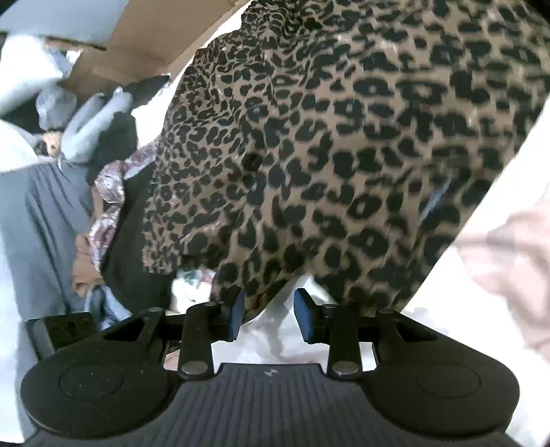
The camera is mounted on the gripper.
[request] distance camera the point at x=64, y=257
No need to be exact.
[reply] 22 inches
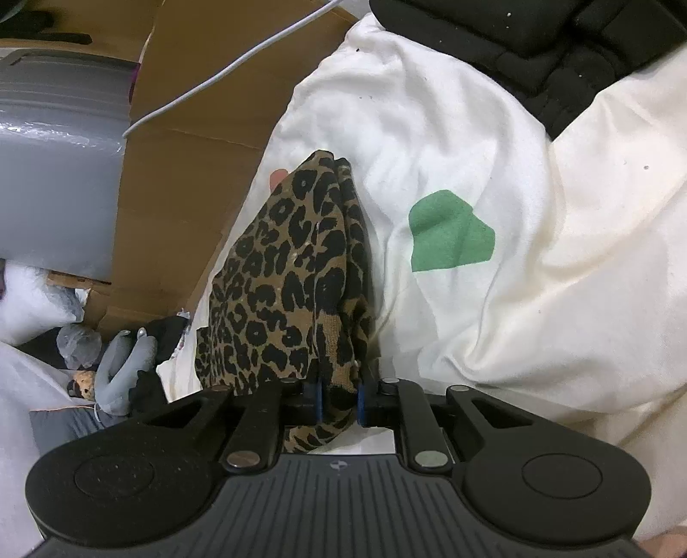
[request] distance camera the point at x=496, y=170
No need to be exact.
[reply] 5 inches
